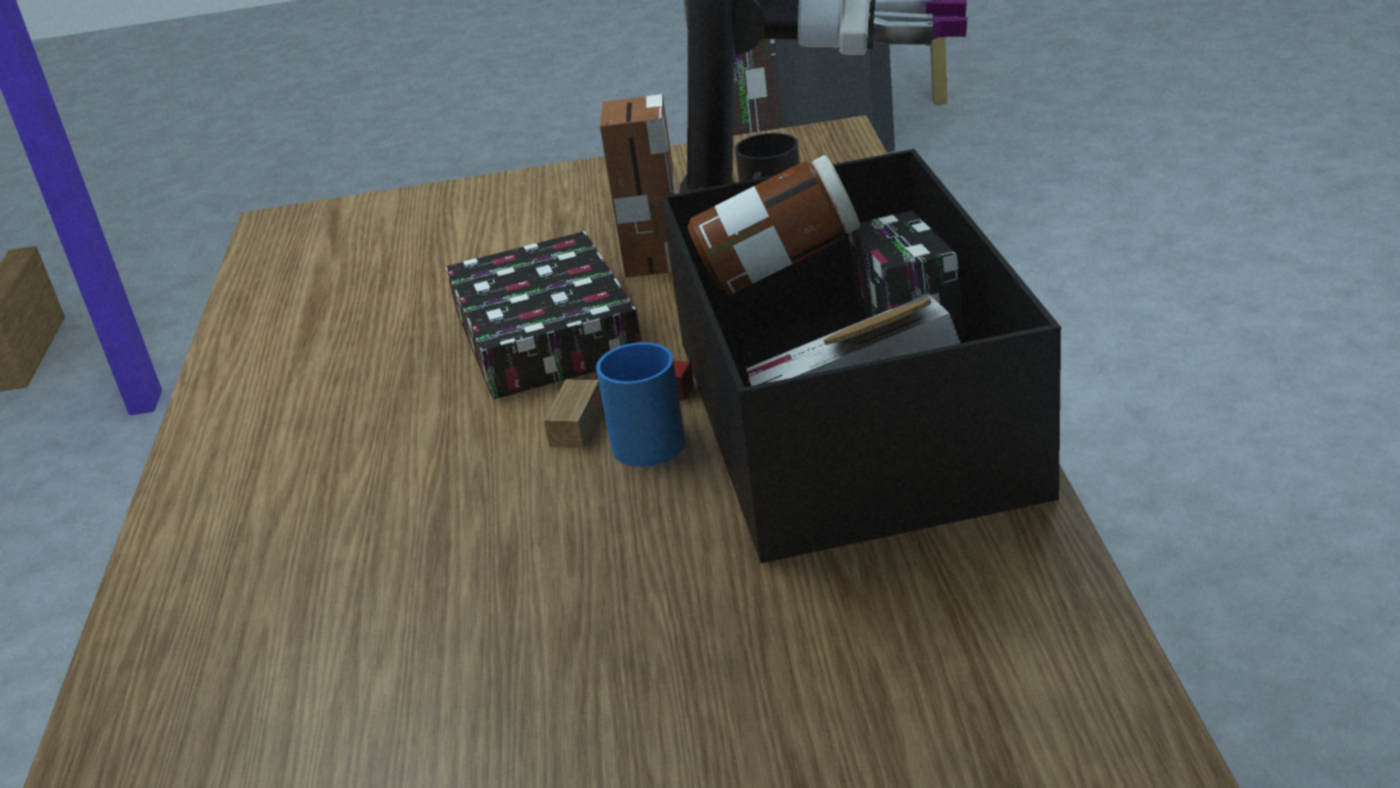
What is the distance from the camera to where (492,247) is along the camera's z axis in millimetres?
1794

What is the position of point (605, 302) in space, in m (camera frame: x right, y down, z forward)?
(-0.097, -0.094, 1.515)

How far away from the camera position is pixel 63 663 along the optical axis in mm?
2494

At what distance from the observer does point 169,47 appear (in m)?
5.420

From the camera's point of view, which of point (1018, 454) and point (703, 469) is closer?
point (1018, 454)

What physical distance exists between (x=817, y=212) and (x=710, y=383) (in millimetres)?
184

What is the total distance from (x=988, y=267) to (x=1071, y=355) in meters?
1.702

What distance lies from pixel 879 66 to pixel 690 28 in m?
2.352

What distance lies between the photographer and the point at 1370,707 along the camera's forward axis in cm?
206.6

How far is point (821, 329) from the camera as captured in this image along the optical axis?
152.7 centimetres

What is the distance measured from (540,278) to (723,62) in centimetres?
30.2

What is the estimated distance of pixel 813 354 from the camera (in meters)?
1.275

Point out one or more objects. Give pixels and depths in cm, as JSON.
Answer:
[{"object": "jar", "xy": [773, 225], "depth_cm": 134.3}]

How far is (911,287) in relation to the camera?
1304 millimetres

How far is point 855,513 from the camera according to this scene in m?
1.214

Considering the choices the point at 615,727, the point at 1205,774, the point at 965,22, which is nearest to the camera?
the point at 1205,774

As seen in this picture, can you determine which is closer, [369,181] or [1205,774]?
[1205,774]

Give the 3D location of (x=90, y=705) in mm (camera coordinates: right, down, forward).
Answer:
(-486, 249, 1174)
